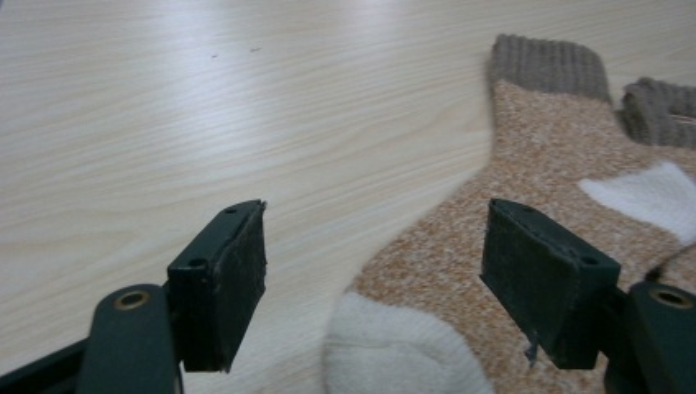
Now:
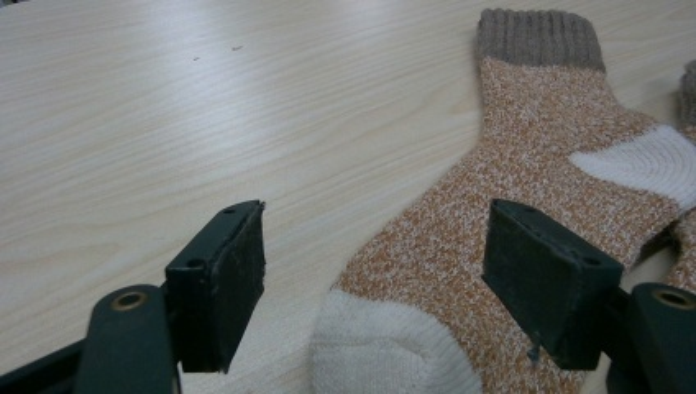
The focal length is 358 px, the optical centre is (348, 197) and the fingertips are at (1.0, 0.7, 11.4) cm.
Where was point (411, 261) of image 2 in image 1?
[426, 270]
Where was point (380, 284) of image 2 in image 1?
[395, 290]
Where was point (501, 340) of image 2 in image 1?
[511, 353]
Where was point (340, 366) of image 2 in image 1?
[357, 367]
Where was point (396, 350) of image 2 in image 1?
[414, 355]
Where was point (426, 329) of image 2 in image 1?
[442, 336]
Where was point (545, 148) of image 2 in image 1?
[556, 172]
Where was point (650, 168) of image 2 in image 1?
[654, 202]
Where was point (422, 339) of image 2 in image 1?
[439, 345]
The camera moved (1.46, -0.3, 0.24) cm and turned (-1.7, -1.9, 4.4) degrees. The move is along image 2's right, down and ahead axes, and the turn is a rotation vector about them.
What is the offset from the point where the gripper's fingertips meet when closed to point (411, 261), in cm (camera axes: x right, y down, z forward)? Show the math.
Same point in image 1: (426, 270)
Lens distortion: small
Without the rotation = (426, 270) rotated by (1.7, 1.9, -4.4) degrees = (443, 253)
Parallax in x = 443 − 411 = 32 px
Pixels from centre = 443 − 348 = 95 px
Depth = (focal length × move right − pixels from centre × move ahead) / parallax = (358 × 1.46 − 95 × 0.24) / 32 = (522.68 − 22.8) / 32 = 499.88 / 32 = 15.6 cm
Right of the camera = (x − centre x) × depth / focal length = (411 − 348) × 15.6 / 358 = 2.7 cm
Down from the camera = (y − centre y) × depth / focal length = (261 − 197) × 15.6 / 358 = 2.8 cm
Offset = (right, down, depth) − fingertips = (2.7, 2.8, 15.6) − (1.0, 0.7, 11.4) = (1.7, 2.1, 4.2) cm
Would closing now pinch that exact spot? no
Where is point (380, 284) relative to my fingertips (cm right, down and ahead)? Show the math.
Same point in image 1: (395, 290)
Lens distortion: small
Without the rotation = (395, 290) rotated by (1.7, 1.9, -4.4) degrees = (413, 275)
Parallax in x = 413 − 380 = 33 px
Pixels from centre = 413 − 348 = 65 px
Depth = (focal length × move right − pixels from centre × move ahead) / parallax = (358 × 1.46 − 65 × 0.24) / 33 = (522.68 − 15.6) / 33 = 507.08 / 33 = 15.4 cm
Right of the camera = (x − centre x) × depth / focal length = (380 − 348) × 15.4 / 358 = 1.4 cm
Down from the camera = (y − centre y) × depth / focal length = (284 − 197) × 15.4 / 358 = 3.7 cm
Offset = (right, down, depth) − fingertips = (1.4, 3.7, 15.4) − (1.0, 0.7, 11.4) = (0.4, 3.0, 4.0) cm
Would closing now pinch that exact spot? no
